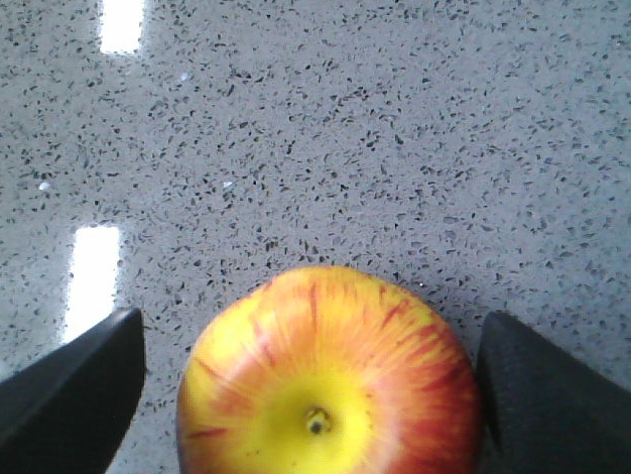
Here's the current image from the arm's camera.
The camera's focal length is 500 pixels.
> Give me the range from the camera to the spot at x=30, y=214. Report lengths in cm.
18.9 centimeters from the camera.
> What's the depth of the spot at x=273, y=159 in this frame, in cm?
That's 18.5 centimeters.
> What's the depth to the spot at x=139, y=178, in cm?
Estimated at 18.8 centimeters.
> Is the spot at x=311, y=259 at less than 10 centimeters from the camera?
no
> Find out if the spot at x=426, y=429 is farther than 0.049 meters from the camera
yes
